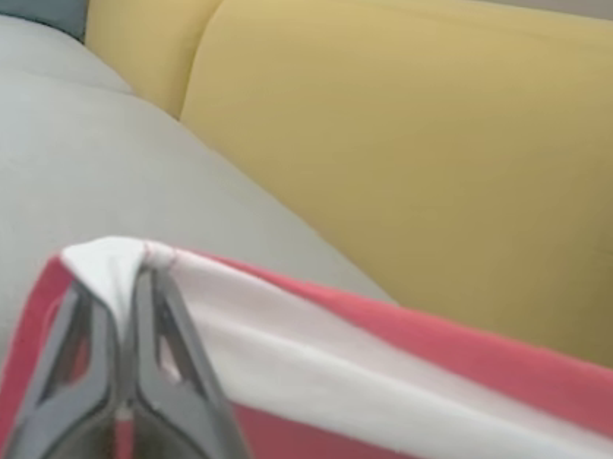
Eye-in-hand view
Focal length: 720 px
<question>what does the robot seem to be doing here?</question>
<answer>picking up or moving a cloth</answer>
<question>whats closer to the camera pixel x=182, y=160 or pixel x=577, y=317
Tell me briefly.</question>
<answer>Between pixel x=577, y=317 and pixel x=182, y=160, the nearer to the camera turns out to be pixel x=577, y=317.</answer>
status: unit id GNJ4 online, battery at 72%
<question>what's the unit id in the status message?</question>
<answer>GNJ4</answer>
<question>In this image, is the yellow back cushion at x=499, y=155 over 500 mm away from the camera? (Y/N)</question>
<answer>Y.</answer>
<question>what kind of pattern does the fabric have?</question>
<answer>red and white stripes</answer>
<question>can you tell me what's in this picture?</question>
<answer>a grey gripper is pinching a piece of red and white cloth in front of a sofa with a grey seat and yellow back.</answer>
